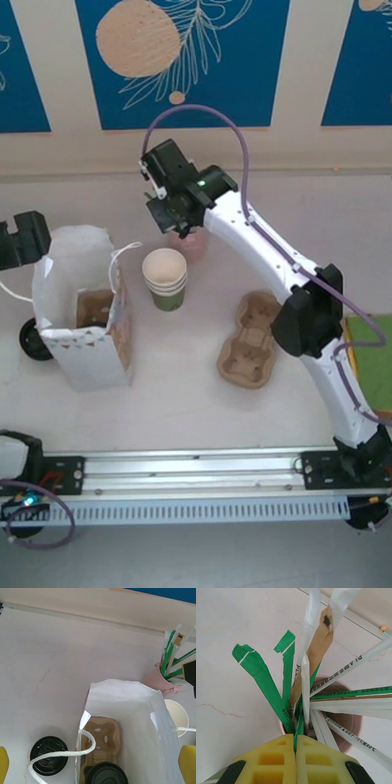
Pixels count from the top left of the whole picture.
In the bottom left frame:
Query: What's the depth of the open white paper bag @ (133, 700) in this frame? A rough figure will do.
Result: approximately 30 cm
Query: In this picture, the open white paper bag @ (133, 700) is left of the gripper or right?
Result: right
Query: how far to the brown carrier @ (101, 732) from the fingertips
A rough figure will do.
Result: approximately 40 cm
